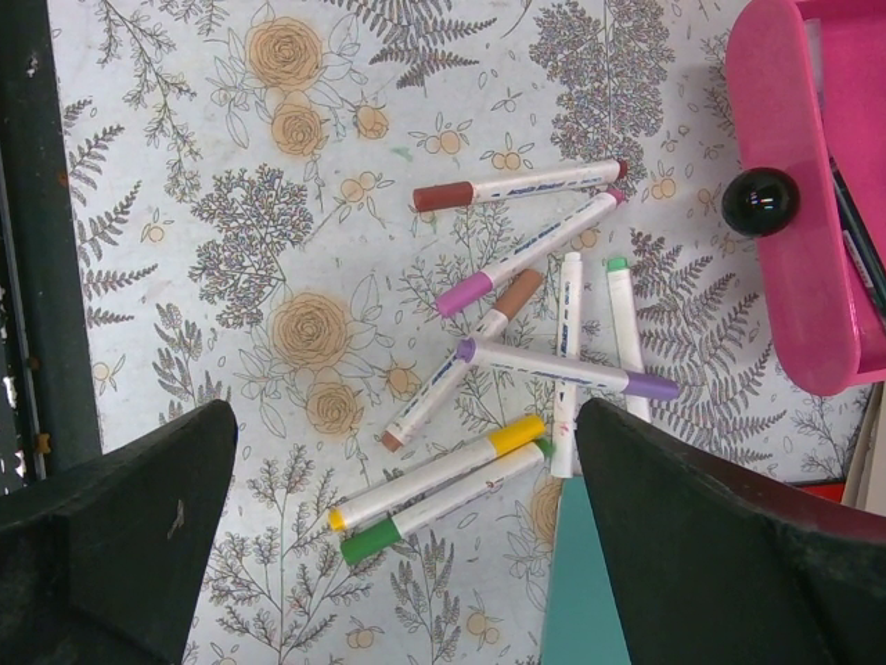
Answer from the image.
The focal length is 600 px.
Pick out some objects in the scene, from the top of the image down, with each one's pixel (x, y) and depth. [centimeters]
1. marker: [454, 194], 31.8 cm
2. marker: [618, 269], 33.2 cm
3. marker: [571, 273], 32.6 cm
4. marker: [482, 283], 31.7 cm
5. marker: [476, 351], 30.1 cm
6. marker: [429, 396], 31.0 cm
7. marker: [349, 514], 30.0 cm
8. marker: [381, 535], 30.3 cm
9. teal folder: [583, 625], 32.5 cm

